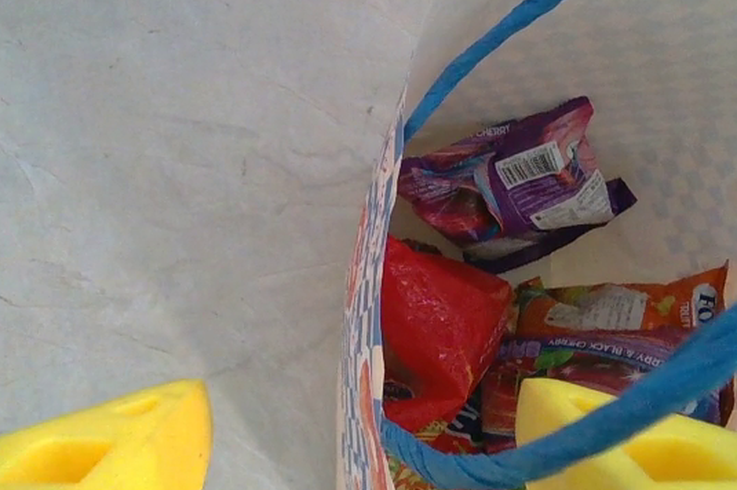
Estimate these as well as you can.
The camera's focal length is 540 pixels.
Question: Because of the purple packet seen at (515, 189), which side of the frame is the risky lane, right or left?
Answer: right

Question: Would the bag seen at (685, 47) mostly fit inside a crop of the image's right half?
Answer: yes

